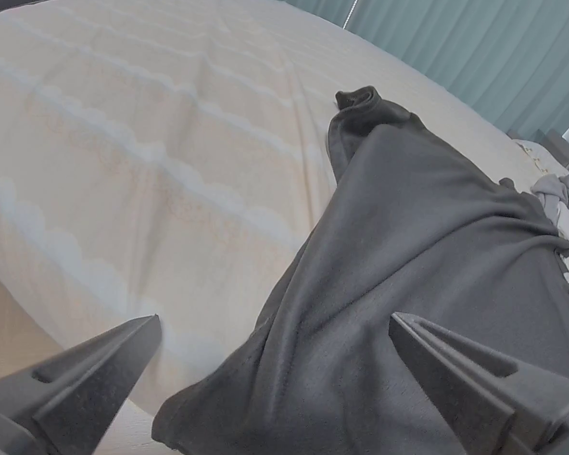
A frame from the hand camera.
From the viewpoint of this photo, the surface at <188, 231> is 0.12 meters away.
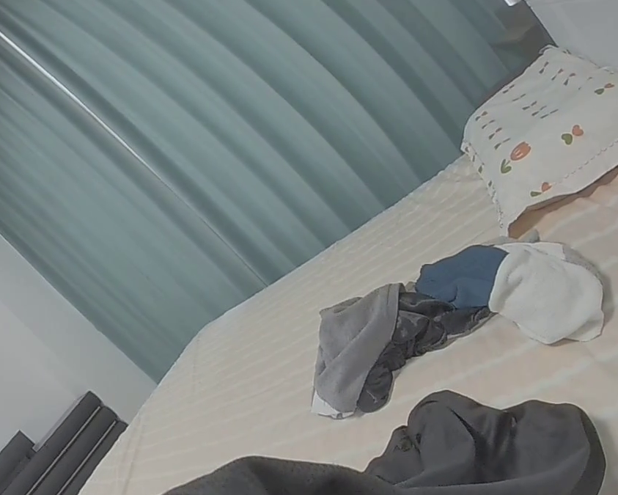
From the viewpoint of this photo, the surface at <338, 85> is 1.64 meters away.
